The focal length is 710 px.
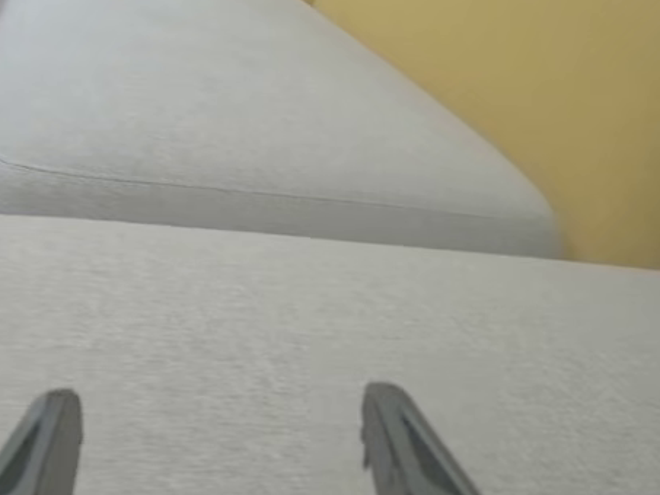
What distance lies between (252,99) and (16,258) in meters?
0.390

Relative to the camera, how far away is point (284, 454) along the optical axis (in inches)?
9.28

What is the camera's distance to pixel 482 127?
0.921 meters

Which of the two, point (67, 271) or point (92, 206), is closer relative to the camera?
point (67, 271)

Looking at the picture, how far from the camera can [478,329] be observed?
0.353 m

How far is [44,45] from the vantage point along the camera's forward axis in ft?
2.401

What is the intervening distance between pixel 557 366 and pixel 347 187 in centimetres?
30.9

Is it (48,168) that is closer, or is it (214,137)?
(48,168)

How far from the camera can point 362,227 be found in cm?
61.9

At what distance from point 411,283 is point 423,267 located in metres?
0.035

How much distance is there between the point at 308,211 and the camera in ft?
1.947

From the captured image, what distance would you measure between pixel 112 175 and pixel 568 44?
1.679 feet

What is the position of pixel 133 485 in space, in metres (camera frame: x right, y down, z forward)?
(-0.060, 0.073, 0.207)

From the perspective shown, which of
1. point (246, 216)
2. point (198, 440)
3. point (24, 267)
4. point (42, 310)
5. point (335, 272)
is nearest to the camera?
point (198, 440)

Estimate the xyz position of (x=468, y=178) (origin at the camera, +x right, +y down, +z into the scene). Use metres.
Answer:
(0.123, -0.060, 0.689)

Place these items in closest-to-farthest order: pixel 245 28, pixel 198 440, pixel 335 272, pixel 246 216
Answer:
pixel 198 440 → pixel 335 272 → pixel 246 216 → pixel 245 28

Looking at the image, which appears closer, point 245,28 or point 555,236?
point 555,236

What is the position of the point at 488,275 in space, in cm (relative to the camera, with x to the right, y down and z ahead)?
(9.0, 1.8, 43.2)

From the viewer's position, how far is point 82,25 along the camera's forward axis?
0.810 meters

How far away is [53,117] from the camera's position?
1.870ft

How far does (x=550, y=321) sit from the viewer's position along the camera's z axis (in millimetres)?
384

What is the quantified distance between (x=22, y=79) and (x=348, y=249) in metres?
0.395

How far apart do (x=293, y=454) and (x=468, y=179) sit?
48.9 cm
